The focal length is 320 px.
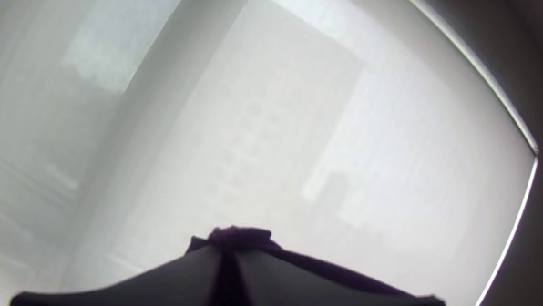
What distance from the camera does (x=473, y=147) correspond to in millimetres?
871

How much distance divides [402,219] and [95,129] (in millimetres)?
791

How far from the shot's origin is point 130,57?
59.8cm

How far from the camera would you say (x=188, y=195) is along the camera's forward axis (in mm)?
642

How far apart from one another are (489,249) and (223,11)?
3.883 feet

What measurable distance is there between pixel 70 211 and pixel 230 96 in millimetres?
434

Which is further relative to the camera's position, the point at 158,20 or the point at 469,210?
the point at 469,210

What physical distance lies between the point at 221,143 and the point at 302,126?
18.4 centimetres

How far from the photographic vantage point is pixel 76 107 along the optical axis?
57.0 cm

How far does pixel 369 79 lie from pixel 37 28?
2.644 feet

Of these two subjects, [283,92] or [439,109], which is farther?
[439,109]

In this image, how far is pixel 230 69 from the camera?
0.656 meters

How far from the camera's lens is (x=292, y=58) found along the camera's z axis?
693mm

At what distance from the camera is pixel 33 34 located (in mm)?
528

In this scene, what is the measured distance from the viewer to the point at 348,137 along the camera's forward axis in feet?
2.419

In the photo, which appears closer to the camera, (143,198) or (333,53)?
(143,198)

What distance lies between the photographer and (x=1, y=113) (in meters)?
0.515

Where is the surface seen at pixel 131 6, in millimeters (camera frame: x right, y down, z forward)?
(-296, -329, 591)

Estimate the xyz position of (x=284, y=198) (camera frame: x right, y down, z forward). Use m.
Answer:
(0.030, 0.102, 0.700)

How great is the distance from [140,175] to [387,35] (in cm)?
70.5

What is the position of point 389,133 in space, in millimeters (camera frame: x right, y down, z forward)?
(305, -52, 770)
